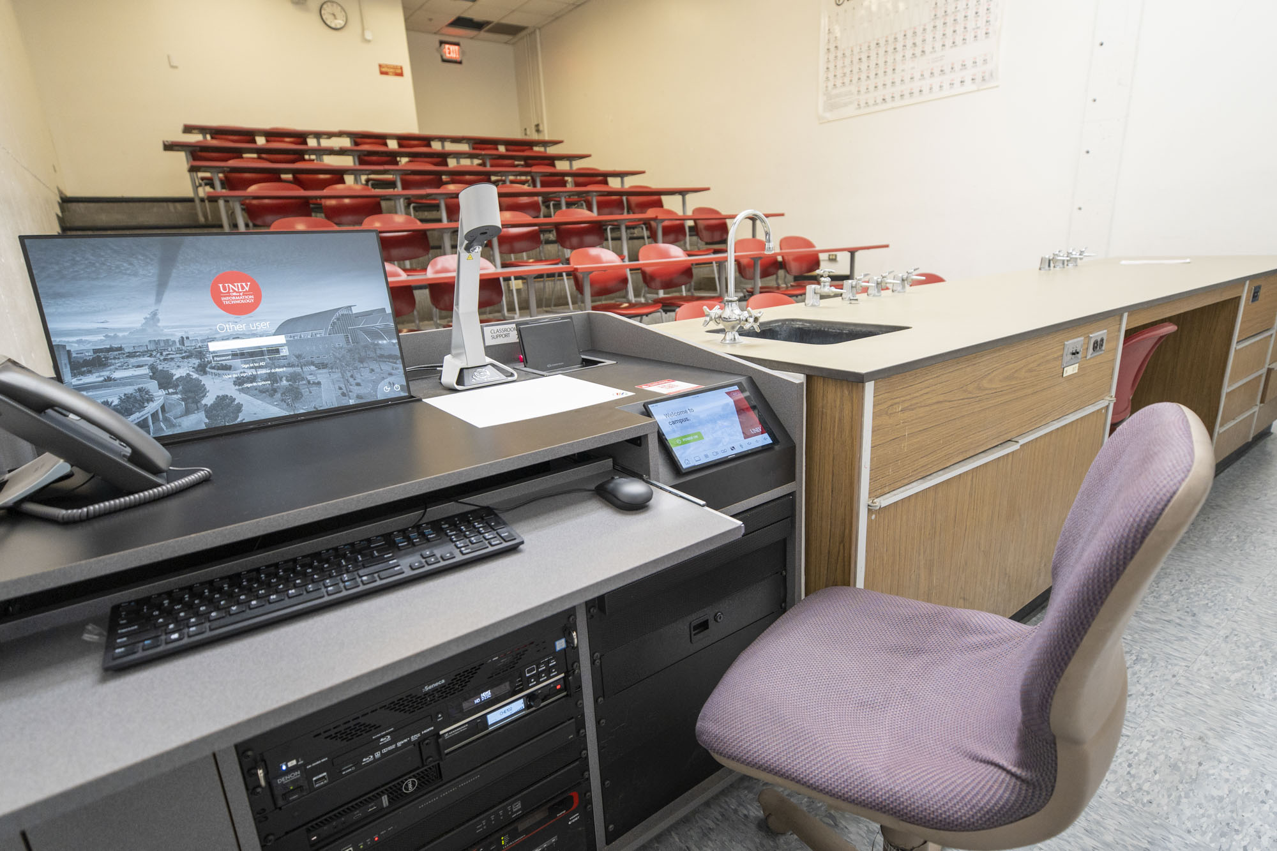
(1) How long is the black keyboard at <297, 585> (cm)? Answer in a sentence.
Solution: Along its longest axis, the black keyboard at <297, 585> measures 42.5 cm.
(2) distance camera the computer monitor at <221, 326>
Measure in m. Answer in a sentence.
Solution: The distance from the camera to the computer monitor at <221, 326> is 0.998 m.
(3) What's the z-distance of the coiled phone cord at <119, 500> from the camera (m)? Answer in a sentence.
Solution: The z-distance from the camera to the coiled phone cord at <119, 500> is 0.789 m.
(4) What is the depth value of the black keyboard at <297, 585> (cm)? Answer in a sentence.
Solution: In camera coordinates, the black keyboard at <297, 585> has a depth of 77.6 cm.
